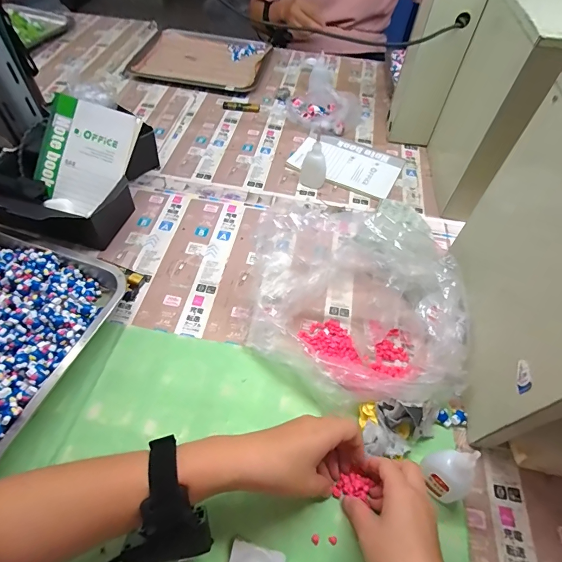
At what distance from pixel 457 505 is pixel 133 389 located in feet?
1.216

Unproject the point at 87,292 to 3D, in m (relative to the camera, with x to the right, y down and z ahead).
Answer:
(-0.259, 0.015, 0.489)

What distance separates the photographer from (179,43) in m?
0.978

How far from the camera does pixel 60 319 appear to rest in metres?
0.440

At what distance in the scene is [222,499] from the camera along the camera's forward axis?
1.187 feet

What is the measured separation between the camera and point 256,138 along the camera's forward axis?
29.64 inches

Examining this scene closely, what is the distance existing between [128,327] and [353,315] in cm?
30.2

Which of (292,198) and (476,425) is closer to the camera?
(476,425)

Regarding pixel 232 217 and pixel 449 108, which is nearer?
pixel 232 217

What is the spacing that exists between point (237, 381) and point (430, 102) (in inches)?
24.42

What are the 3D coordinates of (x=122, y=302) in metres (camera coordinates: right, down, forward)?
(-0.215, 0.030, 0.495)

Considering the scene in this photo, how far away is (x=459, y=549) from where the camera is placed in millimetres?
352

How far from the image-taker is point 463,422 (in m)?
0.420

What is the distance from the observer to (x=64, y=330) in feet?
1.431

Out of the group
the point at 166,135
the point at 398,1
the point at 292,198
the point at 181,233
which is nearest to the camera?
the point at 181,233

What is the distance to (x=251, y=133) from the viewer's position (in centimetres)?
76.0

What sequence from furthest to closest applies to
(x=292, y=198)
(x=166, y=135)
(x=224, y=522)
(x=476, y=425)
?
(x=166, y=135) → (x=292, y=198) → (x=476, y=425) → (x=224, y=522)

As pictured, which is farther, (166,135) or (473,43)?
(166,135)

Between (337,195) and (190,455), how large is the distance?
506 millimetres

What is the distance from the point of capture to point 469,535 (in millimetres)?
359

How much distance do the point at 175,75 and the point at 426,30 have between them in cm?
59.9

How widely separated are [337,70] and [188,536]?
1019mm

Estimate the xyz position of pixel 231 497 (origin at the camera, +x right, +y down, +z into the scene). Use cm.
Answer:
(-5.0, 21.7, 36.5)
